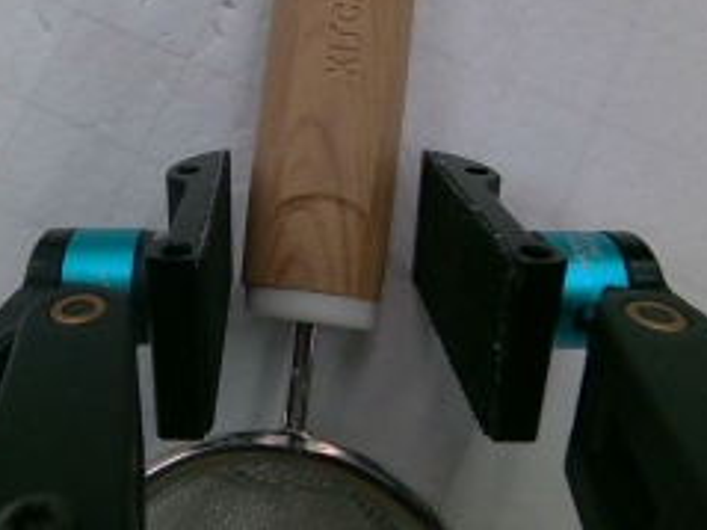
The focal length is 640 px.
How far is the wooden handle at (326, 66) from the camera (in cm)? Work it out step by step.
True span ≈ 1.9 cm
Opposite edges: (271, 60), (403, 75)
Span in the image = √((403 - 271)² + (75 - 60)²) = 133 px
Distance from the camera = focal length × true span / span in the image = 640 × 1.9 / 133 = 9.1 cm
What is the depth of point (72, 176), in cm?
11.7
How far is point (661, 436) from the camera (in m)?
0.051
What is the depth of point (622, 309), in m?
0.065
